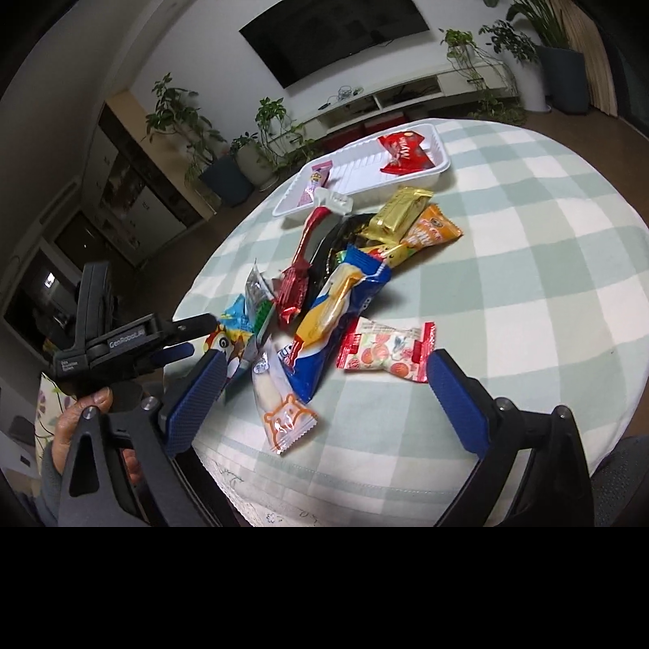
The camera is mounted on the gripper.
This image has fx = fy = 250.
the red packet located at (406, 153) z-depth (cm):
28.0
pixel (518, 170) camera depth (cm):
20.7
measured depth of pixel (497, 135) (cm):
26.8
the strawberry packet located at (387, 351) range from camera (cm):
16.1
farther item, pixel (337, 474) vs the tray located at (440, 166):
tray located at (440, 166)
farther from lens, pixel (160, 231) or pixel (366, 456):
pixel (160, 231)
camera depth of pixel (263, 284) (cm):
24.3
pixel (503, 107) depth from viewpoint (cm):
97.0
